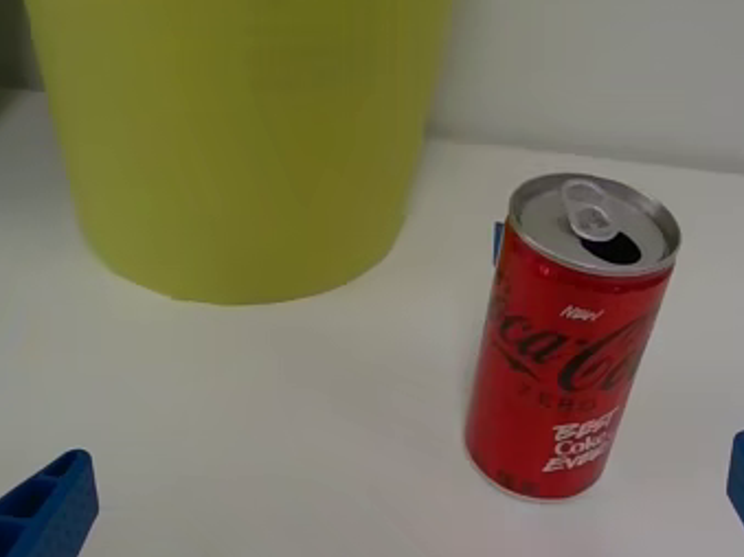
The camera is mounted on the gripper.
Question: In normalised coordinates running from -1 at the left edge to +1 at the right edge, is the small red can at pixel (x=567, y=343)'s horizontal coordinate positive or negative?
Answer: positive

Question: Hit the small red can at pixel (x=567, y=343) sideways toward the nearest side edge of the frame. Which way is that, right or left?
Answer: right

